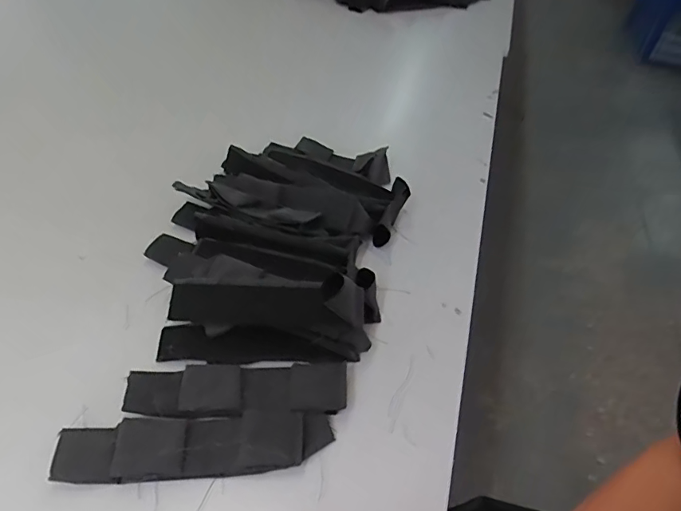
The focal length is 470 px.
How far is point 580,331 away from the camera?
59.18 inches

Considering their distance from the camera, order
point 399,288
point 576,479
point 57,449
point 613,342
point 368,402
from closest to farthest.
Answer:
point 57,449 < point 368,402 < point 399,288 < point 576,479 < point 613,342

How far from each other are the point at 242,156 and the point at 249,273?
9.46 inches

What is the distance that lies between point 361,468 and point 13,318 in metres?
0.390

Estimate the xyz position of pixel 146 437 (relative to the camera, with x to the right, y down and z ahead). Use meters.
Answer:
(-0.161, 0.152, 0.395)

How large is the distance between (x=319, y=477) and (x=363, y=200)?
0.330 meters

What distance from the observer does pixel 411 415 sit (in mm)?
450

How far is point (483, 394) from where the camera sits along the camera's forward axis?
53.75 inches

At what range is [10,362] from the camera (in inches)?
18.90

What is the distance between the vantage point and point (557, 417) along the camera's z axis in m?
1.324

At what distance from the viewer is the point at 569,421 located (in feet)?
4.302

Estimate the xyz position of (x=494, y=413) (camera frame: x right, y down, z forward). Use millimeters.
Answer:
(436, 446, 1342)

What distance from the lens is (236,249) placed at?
0.552 m

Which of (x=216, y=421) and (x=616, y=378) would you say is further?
(x=616, y=378)

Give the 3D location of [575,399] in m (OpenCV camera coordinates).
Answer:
(0.675, 0.414, 1.364)

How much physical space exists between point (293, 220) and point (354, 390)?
0.199 m

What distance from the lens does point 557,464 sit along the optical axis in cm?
124.6

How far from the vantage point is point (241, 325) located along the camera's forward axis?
1.559 feet

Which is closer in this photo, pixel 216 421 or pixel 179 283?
pixel 216 421

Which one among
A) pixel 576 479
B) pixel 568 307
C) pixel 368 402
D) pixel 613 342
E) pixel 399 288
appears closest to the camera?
pixel 368 402

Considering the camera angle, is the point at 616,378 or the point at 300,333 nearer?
the point at 300,333

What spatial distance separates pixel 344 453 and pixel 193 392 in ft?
0.475

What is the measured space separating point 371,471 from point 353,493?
23 millimetres
